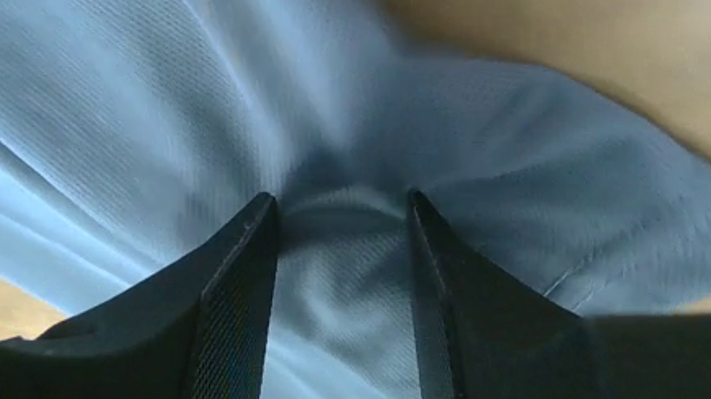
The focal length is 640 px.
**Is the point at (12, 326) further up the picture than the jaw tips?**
no

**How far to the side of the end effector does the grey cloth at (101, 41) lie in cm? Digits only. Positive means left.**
5.6

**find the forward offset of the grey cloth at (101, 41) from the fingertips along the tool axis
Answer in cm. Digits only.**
3.2

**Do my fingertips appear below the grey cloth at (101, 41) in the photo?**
yes

